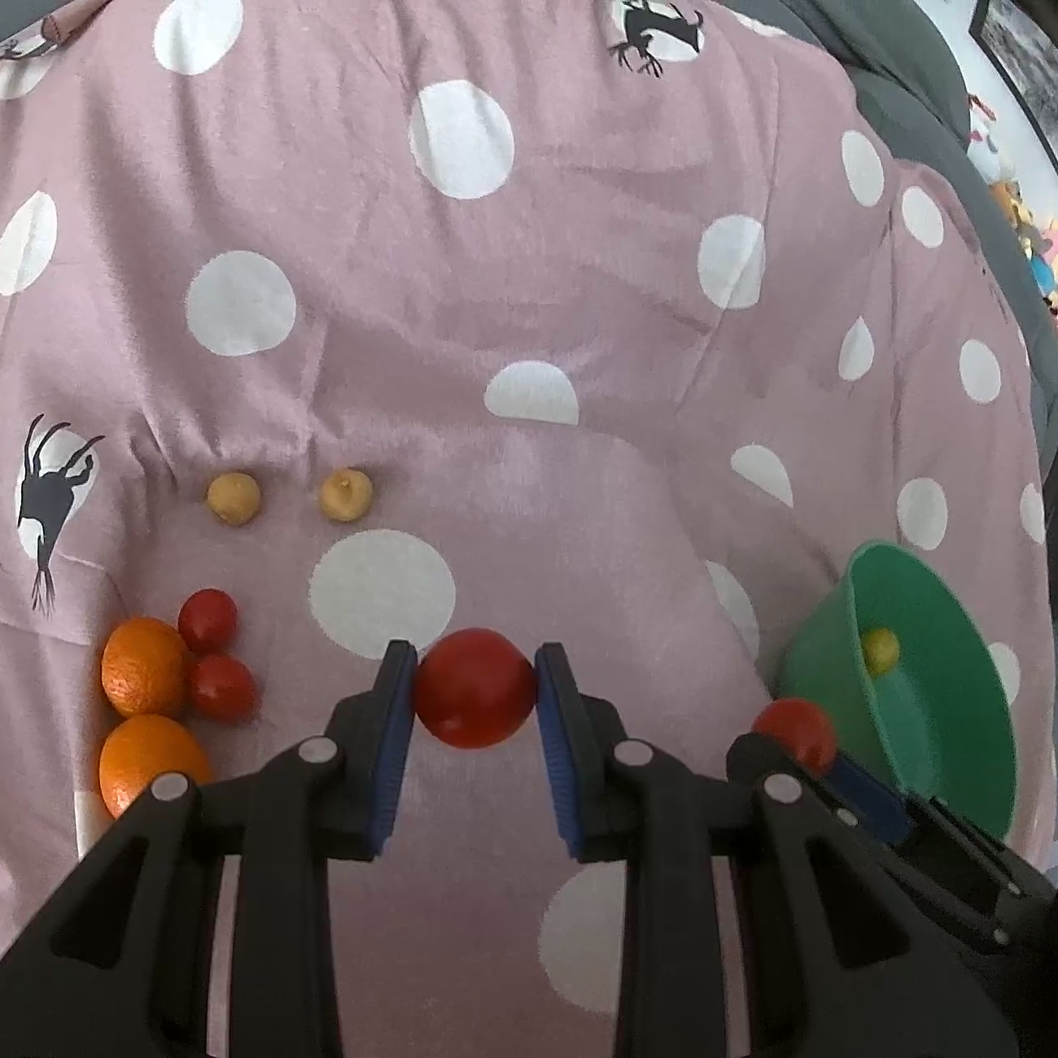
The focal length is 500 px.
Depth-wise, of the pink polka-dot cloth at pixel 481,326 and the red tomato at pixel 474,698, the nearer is the red tomato.
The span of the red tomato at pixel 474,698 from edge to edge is 28 mm.
